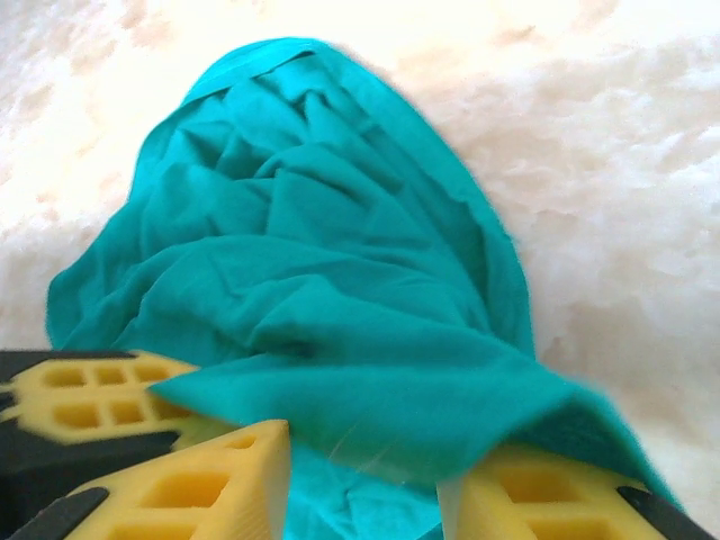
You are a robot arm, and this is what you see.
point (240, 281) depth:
17.8 centimeters
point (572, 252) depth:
21.2 centimeters
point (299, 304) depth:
15.3 centimeters
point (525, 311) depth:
20.5 centimeters
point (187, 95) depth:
33.5 centimeters
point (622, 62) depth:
22.8 centimeters
